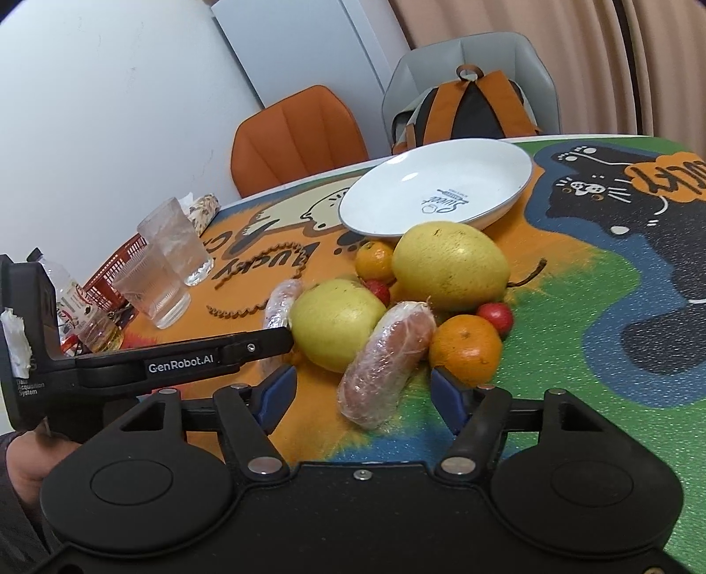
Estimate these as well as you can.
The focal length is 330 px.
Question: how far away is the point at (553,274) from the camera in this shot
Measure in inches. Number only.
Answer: 8.6

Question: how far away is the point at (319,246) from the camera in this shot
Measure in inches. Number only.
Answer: 15.4

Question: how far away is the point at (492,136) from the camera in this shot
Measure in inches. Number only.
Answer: 23.7

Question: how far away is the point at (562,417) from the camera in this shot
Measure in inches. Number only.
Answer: 3.1

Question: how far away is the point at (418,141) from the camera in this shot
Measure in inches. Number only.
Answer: 27.3

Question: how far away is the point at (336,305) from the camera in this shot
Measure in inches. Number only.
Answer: 8.2

